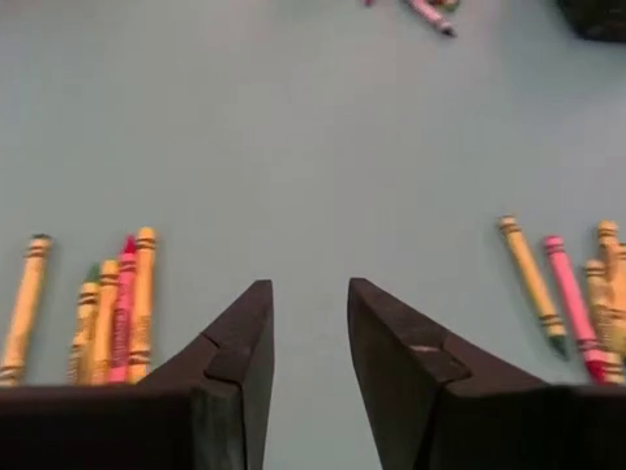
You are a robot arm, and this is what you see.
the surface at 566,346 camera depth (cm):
25.3
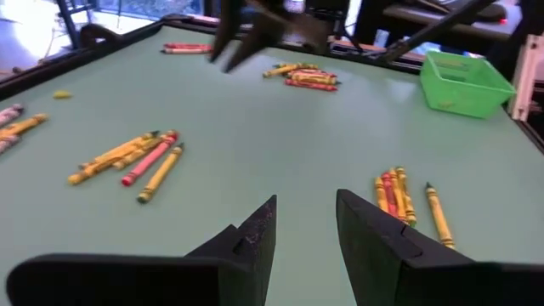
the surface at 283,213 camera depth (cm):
26.1
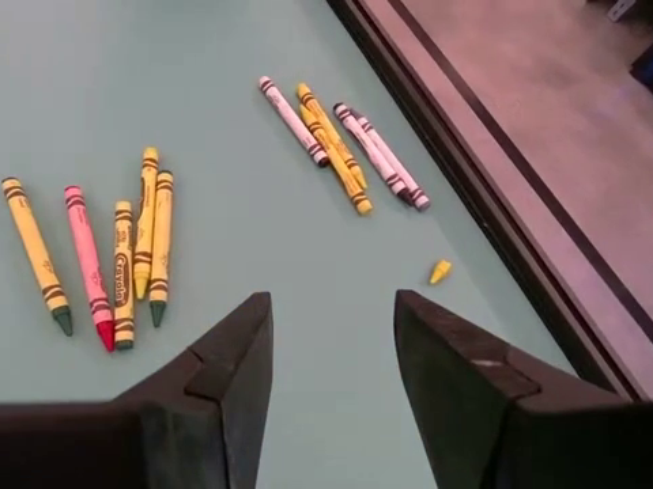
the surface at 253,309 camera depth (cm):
9.3
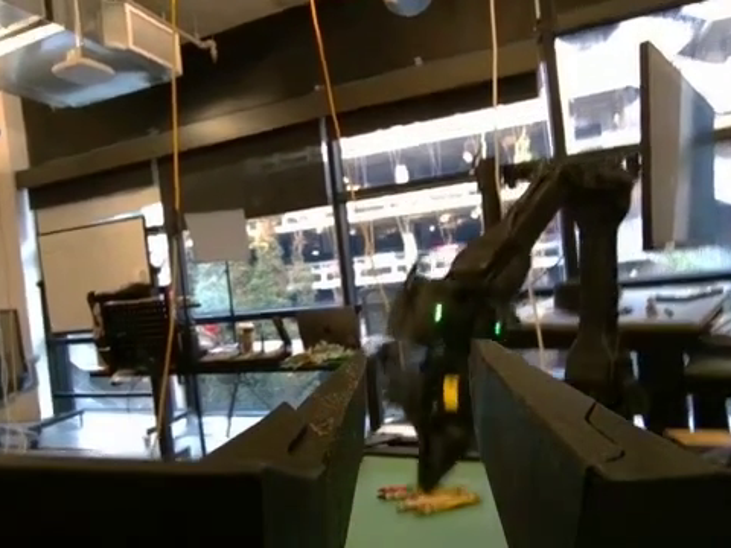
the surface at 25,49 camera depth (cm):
328.7
